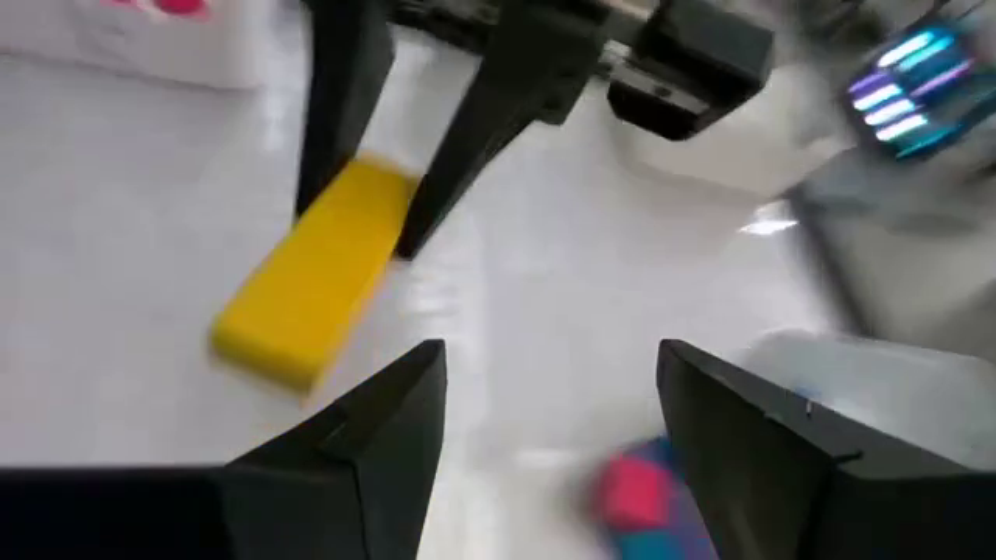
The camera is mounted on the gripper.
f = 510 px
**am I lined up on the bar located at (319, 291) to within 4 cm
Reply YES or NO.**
NO

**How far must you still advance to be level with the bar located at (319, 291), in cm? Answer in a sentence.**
Depth-wise, along the approach, the bar located at (319, 291) lies in front of the fingers by 1.5 cm.

